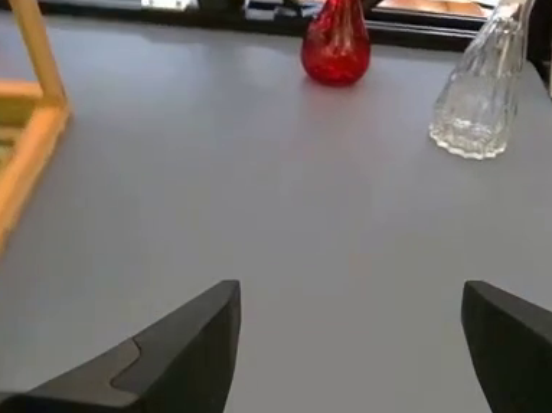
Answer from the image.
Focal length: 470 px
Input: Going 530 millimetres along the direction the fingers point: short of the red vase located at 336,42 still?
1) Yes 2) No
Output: 2)
